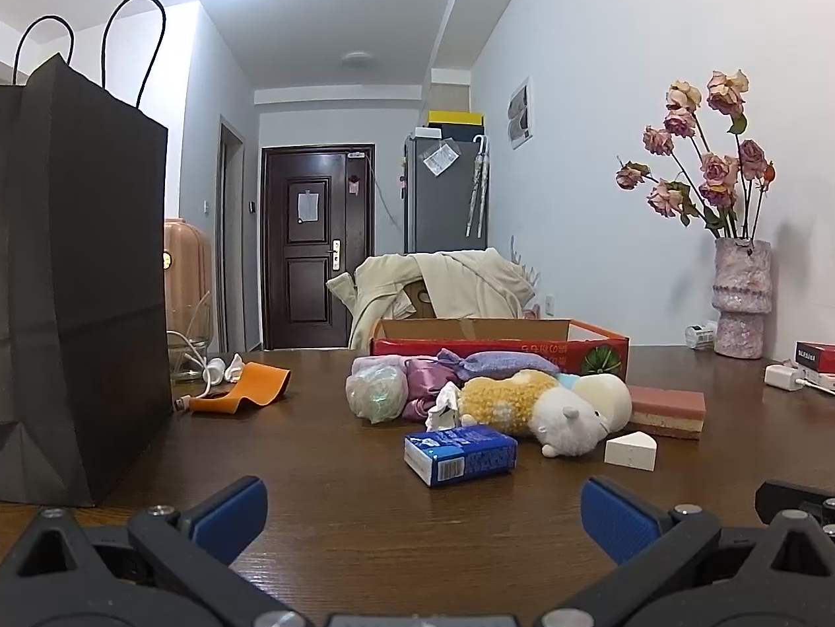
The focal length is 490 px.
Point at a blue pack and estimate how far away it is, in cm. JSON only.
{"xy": [477, 450], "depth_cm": 36.1}
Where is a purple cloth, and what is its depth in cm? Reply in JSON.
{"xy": [426, 375], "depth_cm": 50.5}
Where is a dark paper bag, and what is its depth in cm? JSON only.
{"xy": [51, 209], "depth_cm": 24.4}
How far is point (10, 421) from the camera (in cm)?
26.3
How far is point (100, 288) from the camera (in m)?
0.324
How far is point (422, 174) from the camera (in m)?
3.201
